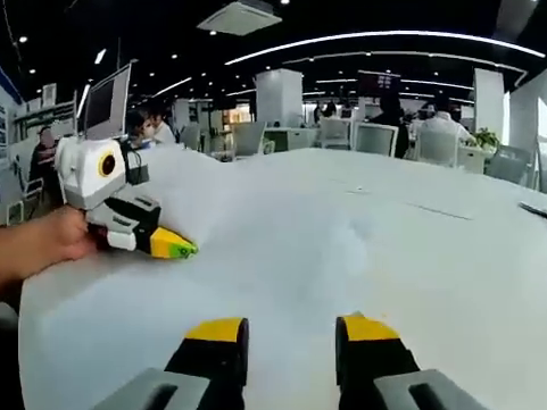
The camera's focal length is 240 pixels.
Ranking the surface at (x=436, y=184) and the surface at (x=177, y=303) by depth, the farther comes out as the surface at (x=436, y=184).
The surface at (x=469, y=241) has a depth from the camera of 24.8 cm.
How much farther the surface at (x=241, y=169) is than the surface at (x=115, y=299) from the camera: 53.6 cm.
